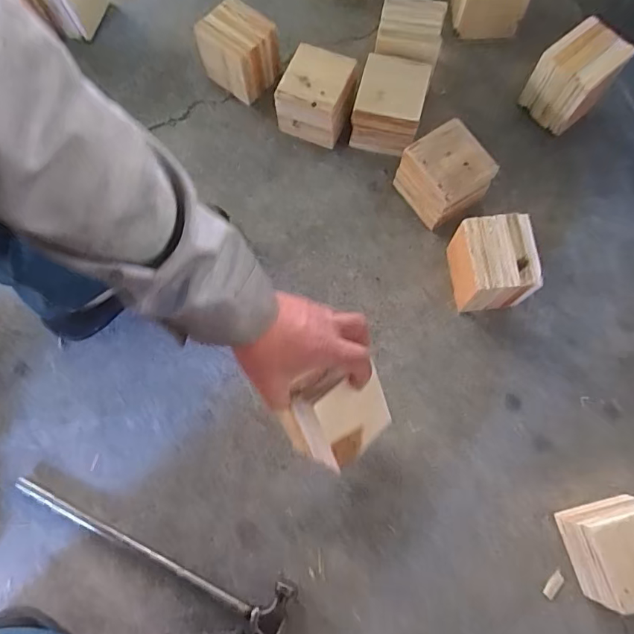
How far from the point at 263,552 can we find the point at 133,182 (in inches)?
18.16

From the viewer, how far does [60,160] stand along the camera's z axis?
0.276m

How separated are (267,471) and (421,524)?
0.657ft

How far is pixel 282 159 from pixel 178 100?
213 millimetres

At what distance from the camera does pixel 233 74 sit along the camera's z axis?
2.449 ft

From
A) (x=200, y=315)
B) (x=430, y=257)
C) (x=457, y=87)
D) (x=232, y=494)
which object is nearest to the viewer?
(x=200, y=315)

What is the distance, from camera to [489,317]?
654mm

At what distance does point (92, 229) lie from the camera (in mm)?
315

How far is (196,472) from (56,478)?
18.0cm

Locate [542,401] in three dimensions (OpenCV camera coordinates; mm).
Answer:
(295, 111, 633)

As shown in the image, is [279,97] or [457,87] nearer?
[279,97]

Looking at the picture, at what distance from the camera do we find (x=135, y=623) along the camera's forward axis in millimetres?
552

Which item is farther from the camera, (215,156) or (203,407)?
(215,156)

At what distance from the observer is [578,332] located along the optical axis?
0.655m

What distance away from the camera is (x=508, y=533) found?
58.0cm

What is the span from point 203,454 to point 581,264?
58.4 centimetres

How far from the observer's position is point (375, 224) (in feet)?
2.301

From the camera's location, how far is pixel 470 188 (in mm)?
652

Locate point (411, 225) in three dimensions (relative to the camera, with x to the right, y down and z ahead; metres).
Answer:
(0.137, -0.133, 0.703)

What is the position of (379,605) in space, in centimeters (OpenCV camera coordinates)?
(7.4, 34.1, 55.6)

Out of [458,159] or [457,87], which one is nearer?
[458,159]

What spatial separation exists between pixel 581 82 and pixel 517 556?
636mm

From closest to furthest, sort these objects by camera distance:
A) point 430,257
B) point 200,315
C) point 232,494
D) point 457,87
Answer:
1. point 200,315
2. point 232,494
3. point 430,257
4. point 457,87
